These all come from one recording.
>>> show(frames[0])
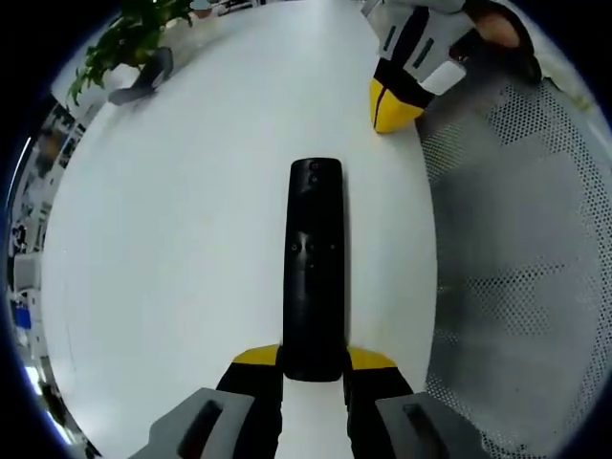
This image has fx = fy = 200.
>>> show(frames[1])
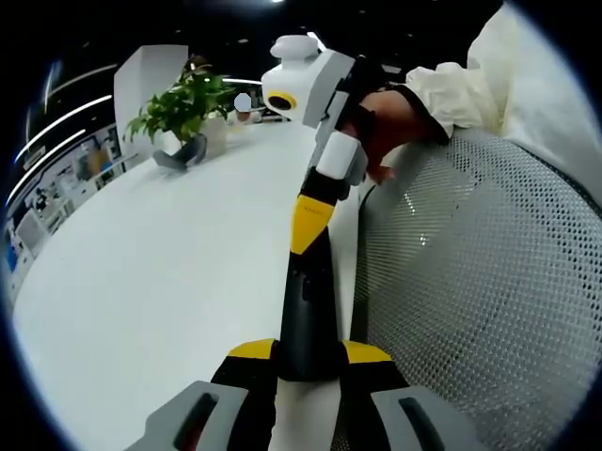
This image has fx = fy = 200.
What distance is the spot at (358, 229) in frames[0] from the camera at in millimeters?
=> 135 mm.
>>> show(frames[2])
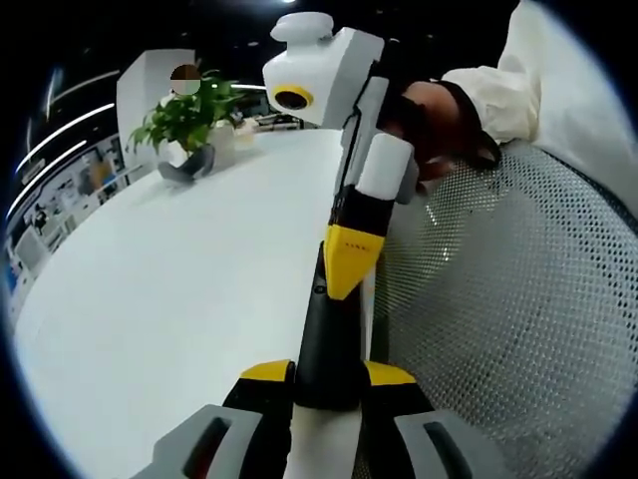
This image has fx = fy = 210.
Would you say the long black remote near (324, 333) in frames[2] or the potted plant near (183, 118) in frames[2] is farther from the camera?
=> The potted plant.
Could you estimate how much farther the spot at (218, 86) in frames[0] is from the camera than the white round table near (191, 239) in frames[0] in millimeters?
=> 47 mm.
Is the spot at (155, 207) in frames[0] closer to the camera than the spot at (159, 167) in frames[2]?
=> Yes.
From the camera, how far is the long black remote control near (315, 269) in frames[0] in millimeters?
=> 107 mm.
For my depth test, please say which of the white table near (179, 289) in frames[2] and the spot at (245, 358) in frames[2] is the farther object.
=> The white table near (179, 289) in frames[2].
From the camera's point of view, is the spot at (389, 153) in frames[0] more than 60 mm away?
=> Yes.
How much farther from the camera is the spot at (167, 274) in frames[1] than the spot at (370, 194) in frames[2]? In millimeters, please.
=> 73 mm.
